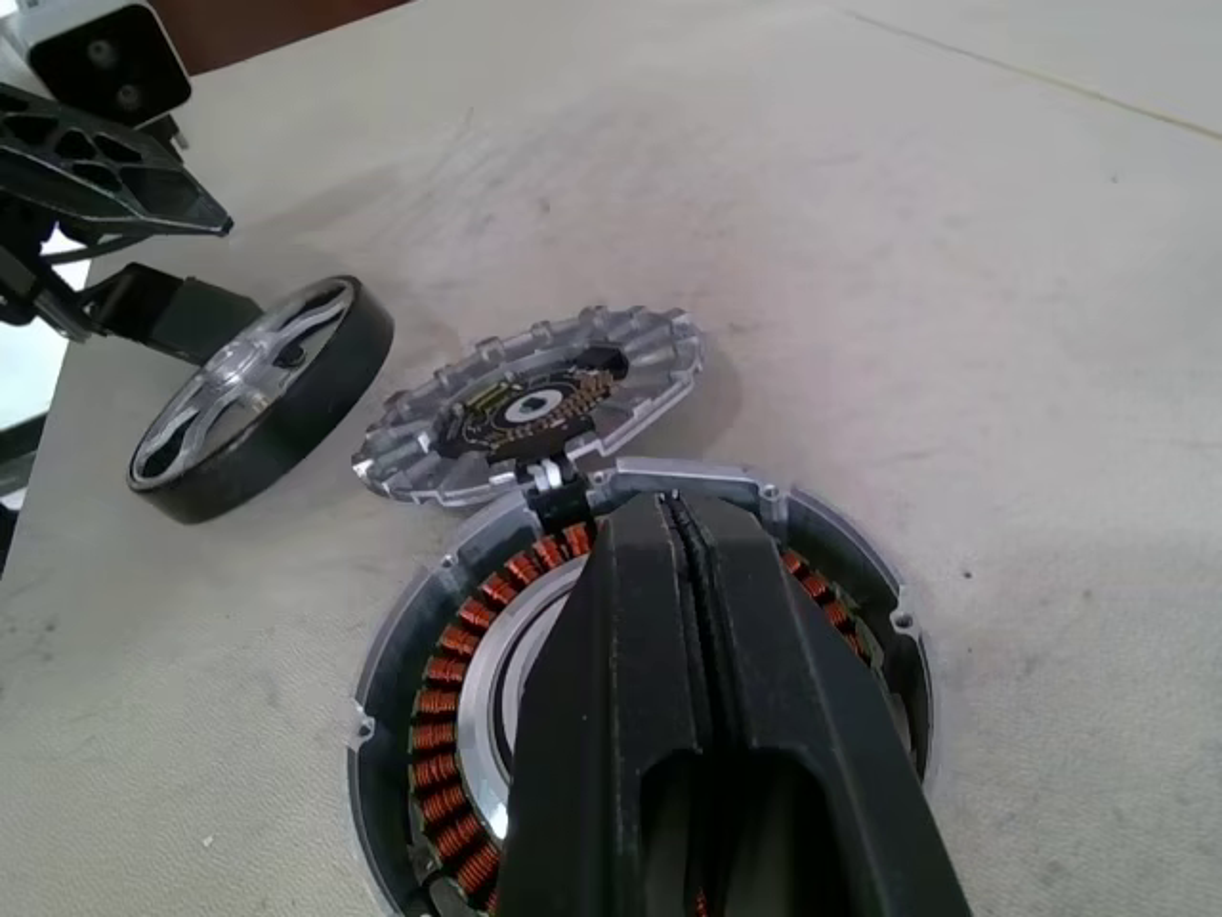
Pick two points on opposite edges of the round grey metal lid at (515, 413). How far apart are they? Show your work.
Physical size ≈ 7.9 cm
Edge pixels: (353, 466), (702, 354)
Size in the image = sqrt((702 - 353)^2 + (466 - 354)^2) = 367 px
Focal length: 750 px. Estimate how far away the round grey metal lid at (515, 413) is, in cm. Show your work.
Distance from the camera = focal length * physical size / size in the image = 750 * 7.9 / 367 = 16.1 cm
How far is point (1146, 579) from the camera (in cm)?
12.7
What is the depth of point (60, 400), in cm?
25.2
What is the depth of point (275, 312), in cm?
21.6
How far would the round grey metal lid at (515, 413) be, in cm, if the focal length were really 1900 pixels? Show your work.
Distance from the camera = focal length * physical size / size in the image = 1900 * 7.9 / 367 = 40.9 cm
